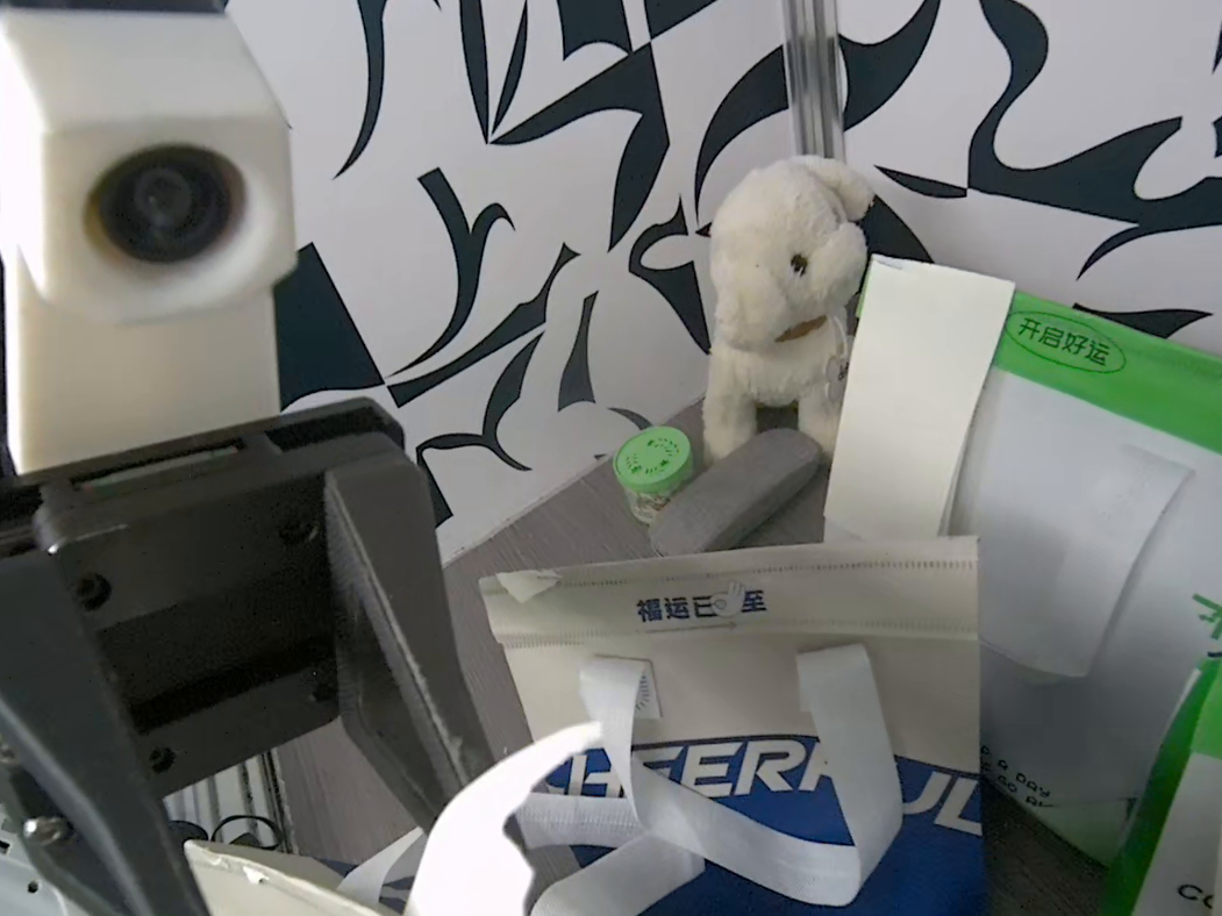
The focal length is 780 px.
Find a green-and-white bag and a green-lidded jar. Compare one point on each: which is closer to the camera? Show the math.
Green-and-white bag: at (1144, 471), depth ≈ 30.0 cm
Green-lidded jar: at (656, 457), depth ≈ 66.8 cm
Comparison: 30.0 < 66.8
Closer: green-and-white bag
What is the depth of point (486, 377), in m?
0.76
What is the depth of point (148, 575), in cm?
14.6
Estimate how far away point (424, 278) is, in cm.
68.6
